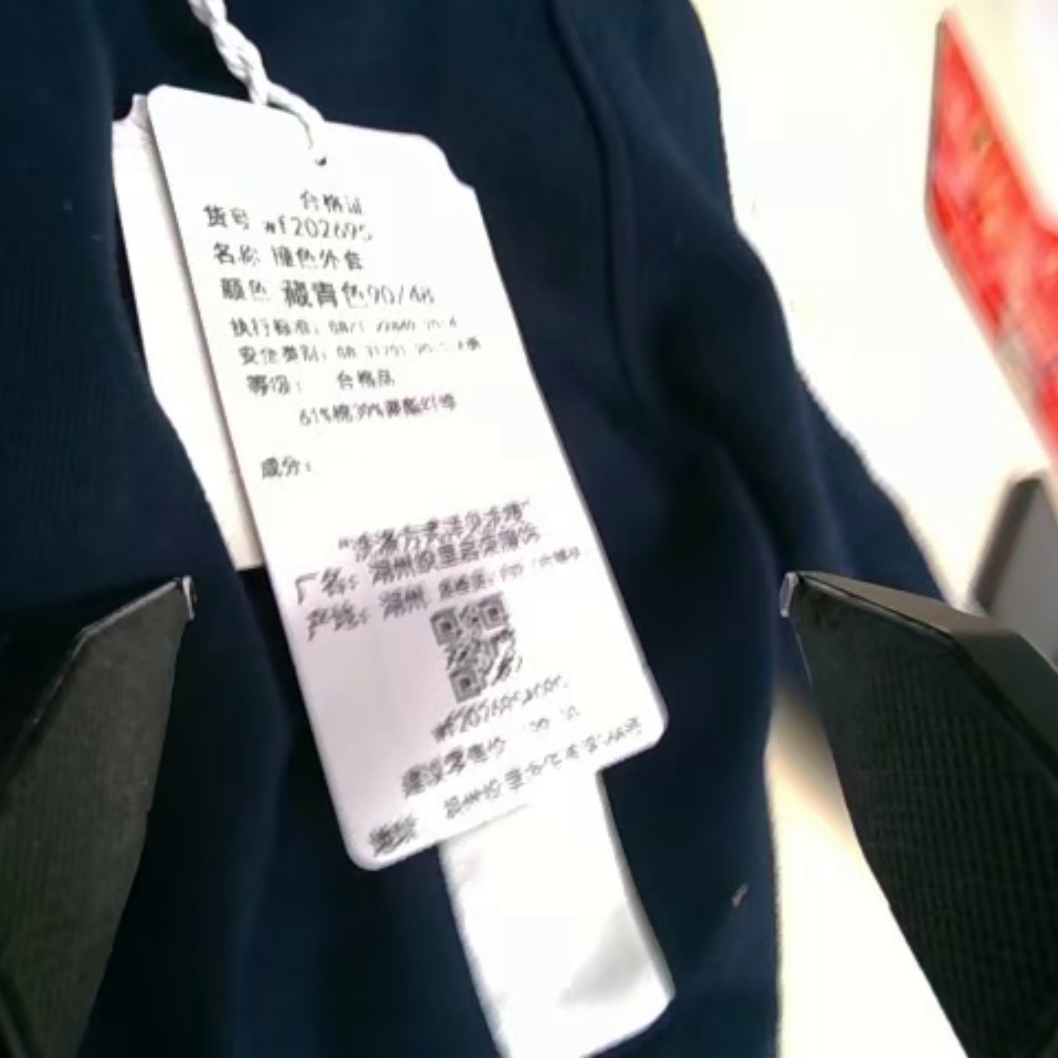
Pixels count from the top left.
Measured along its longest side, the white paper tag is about 102 mm.
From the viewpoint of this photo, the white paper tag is 126 mm away.
